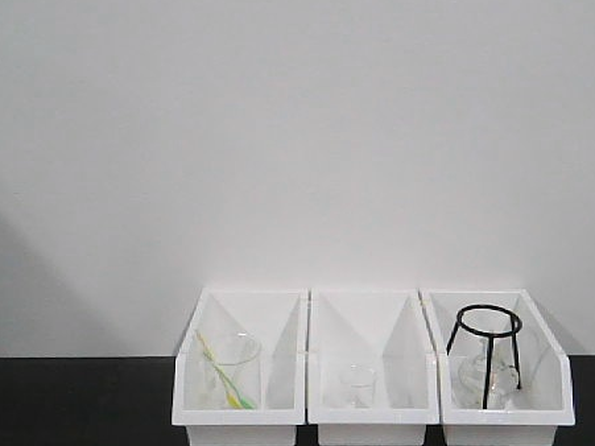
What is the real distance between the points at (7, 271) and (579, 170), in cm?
81.7
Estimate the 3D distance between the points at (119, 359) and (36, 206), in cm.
25.3
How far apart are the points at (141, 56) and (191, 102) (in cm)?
8.1
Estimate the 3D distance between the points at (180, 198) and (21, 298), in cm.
29.3
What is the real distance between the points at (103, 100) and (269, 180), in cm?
23.4
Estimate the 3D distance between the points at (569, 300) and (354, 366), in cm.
33.2
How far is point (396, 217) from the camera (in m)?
0.899
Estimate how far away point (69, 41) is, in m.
0.805
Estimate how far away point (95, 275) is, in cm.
93.2
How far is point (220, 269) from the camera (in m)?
0.929
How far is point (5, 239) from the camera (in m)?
0.913
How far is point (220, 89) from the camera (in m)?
0.829
